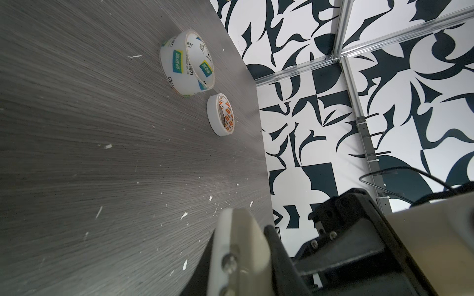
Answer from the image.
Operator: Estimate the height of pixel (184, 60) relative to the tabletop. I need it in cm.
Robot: 4.2 cm
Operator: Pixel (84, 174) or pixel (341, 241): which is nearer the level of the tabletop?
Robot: Pixel (84, 174)
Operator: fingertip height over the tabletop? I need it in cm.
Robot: 14.0 cm
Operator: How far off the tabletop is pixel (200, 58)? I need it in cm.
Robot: 3.1 cm
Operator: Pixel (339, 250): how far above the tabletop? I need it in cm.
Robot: 19.1 cm
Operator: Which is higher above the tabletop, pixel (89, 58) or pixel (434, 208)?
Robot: Pixel (434, 208)
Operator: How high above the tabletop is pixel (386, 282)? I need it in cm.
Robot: 21.3 cm
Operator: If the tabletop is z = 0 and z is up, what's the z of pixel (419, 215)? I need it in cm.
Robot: 25.3 cm
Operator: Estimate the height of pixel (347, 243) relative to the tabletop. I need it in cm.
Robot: 19.7 cm
